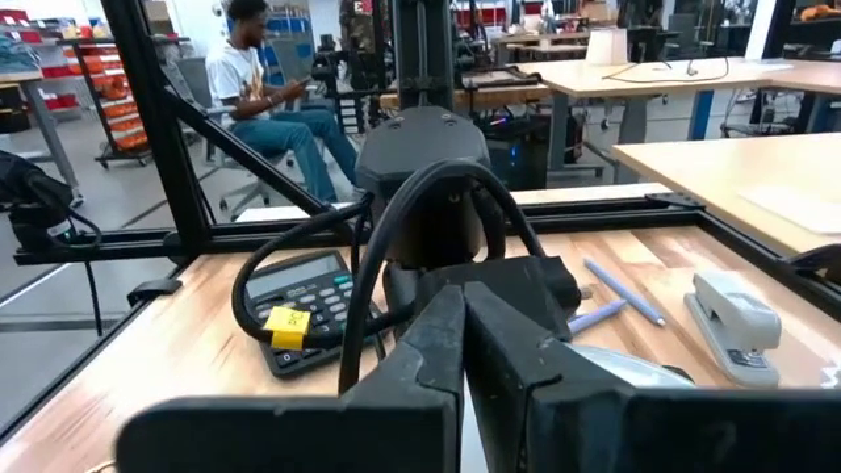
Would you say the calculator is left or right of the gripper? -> left
